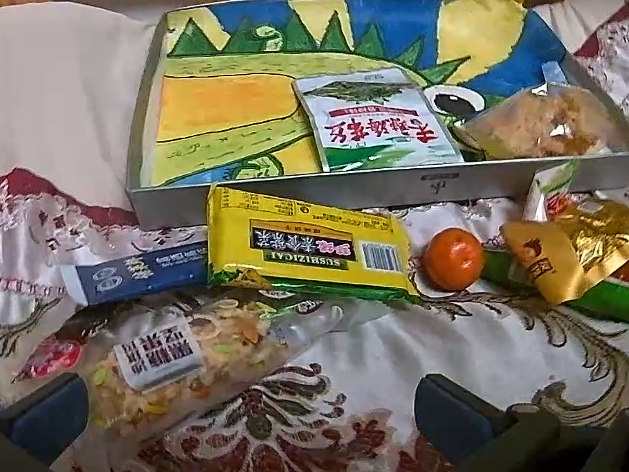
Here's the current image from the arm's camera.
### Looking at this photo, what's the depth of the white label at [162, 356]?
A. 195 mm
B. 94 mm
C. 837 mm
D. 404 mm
A. 195 mm

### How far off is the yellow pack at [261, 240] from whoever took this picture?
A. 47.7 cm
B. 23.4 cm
B. 23.4 cm

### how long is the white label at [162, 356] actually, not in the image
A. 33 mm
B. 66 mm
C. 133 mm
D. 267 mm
A. 33 mm

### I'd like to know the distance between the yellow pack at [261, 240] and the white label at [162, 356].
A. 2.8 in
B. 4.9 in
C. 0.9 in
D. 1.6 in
A. 2.8 in

